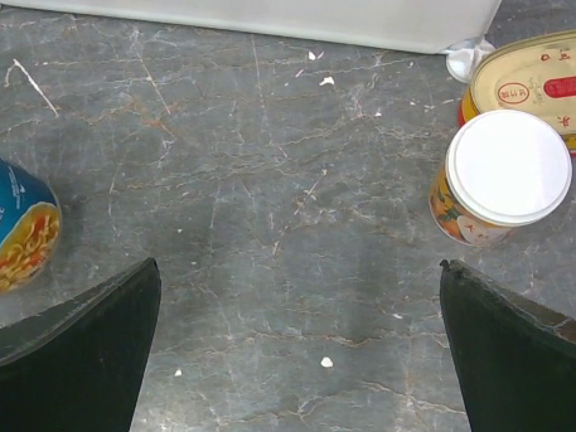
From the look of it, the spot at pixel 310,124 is 362 mm from the camera.
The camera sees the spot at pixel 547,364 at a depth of 83 mm.
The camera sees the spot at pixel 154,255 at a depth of 348 mm.
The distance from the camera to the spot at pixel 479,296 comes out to 116 mm.
